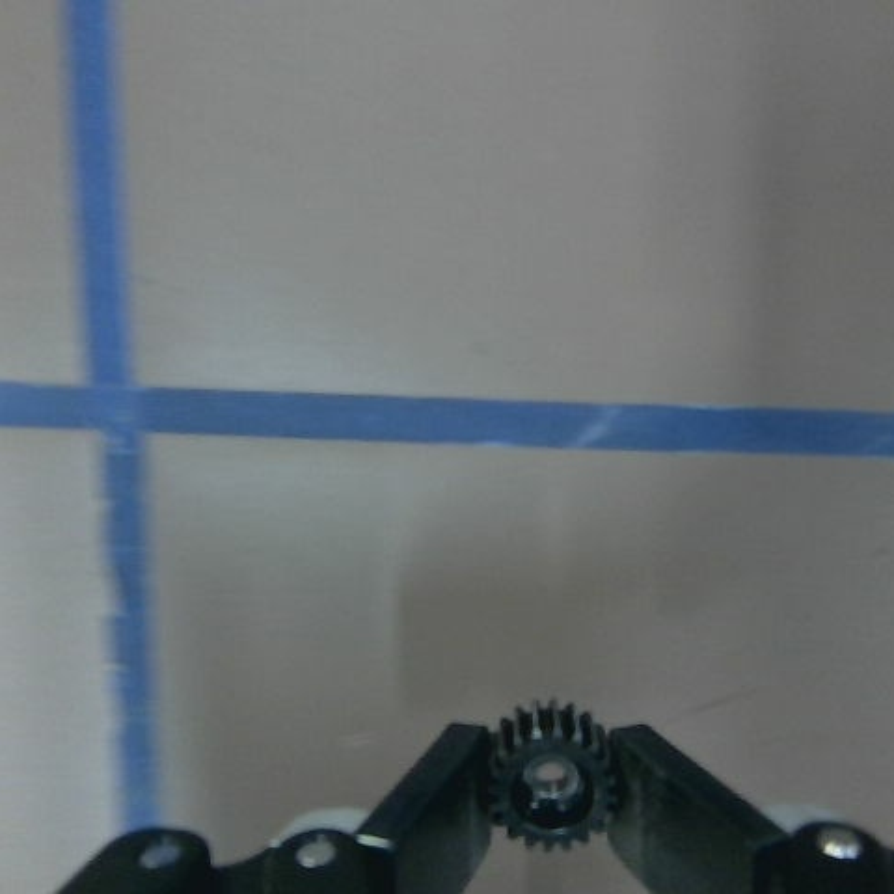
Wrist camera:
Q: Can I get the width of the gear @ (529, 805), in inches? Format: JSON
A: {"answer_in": 0.8}
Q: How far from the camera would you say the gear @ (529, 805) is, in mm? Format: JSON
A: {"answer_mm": 123}
